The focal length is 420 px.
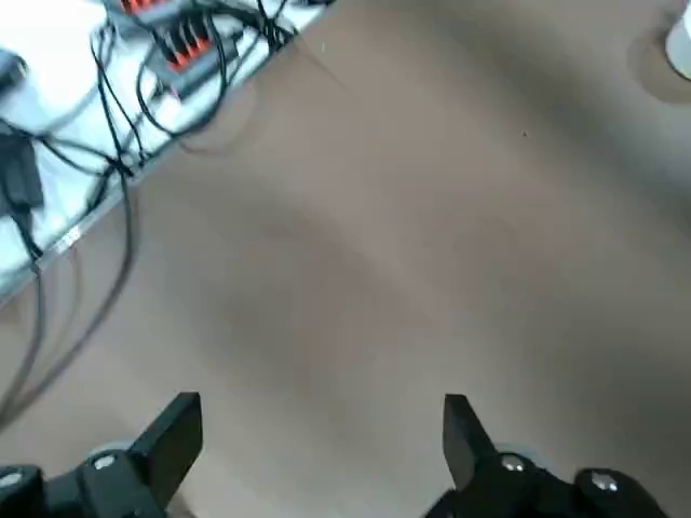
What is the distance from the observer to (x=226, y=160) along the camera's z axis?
481 millimetres

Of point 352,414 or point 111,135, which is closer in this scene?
point 352,414

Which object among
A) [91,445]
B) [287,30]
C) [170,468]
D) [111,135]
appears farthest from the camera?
[287,30]

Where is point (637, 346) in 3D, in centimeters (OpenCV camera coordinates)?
(32.6, 9.2, 46.6)

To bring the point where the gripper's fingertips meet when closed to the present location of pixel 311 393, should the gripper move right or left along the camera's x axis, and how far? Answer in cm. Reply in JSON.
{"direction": "left", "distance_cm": 2.9}

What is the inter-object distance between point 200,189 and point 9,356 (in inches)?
9.95

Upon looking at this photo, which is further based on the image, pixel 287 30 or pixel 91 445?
pixel 287 30

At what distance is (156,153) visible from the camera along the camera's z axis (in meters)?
0.48

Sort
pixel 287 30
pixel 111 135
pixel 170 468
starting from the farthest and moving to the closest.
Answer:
pixel 287 30 → pixel 111 135 → pixel 170 468

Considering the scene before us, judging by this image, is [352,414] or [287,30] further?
[287,30]

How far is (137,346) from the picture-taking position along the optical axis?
1.397 feet

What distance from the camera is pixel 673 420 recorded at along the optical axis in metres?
0.45

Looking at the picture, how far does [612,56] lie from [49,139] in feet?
2.35

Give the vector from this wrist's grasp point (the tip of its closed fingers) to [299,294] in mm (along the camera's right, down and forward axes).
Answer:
(-43, -19, 296)

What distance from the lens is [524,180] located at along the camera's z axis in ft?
1.65

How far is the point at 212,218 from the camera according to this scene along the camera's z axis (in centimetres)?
46.4

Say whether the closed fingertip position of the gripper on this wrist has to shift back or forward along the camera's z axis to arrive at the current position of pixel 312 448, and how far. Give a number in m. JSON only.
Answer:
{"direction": "forward", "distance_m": 0.260}

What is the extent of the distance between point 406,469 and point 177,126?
1.490 feet

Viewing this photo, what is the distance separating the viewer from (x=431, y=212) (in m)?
0.49

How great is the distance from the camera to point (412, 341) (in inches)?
17.67

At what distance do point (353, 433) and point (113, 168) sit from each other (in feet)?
1.28

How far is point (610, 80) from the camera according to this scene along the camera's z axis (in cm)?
54.9

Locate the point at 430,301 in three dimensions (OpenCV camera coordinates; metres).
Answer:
(0.091, 0.040, 0.461)

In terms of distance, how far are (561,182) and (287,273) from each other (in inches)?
13.69

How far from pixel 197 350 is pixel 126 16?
0.39m

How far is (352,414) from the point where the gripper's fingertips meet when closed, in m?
0.29

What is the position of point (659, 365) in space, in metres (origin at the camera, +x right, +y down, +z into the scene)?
(0.348, 0.112, 0.463)
